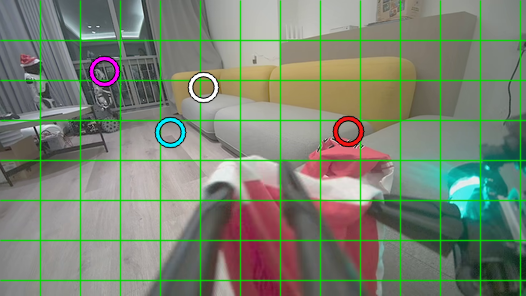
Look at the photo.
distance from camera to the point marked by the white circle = 10 feet
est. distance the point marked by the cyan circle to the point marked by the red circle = 7 feet
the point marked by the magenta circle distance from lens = 10 feet
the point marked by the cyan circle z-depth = 8 feet
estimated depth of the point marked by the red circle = 3 feet
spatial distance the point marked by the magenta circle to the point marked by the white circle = 6 feet
